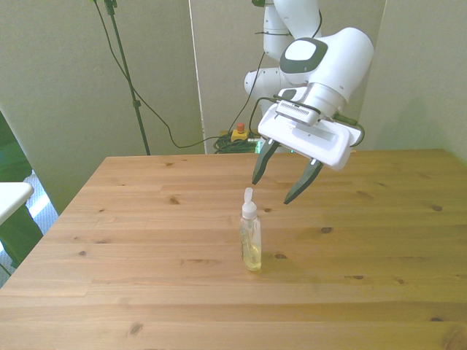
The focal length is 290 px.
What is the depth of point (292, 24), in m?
0.714
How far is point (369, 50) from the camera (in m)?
0.530
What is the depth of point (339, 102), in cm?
53.2
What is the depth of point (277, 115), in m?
0.603
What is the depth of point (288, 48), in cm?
59.5
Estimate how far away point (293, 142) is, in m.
0.561
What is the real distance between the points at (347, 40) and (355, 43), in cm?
1.6
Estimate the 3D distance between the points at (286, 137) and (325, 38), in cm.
21.1
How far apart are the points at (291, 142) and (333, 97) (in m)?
0.112
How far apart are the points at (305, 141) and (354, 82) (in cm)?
14.2
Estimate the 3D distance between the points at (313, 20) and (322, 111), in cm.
31.1
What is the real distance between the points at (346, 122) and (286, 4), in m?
0.355
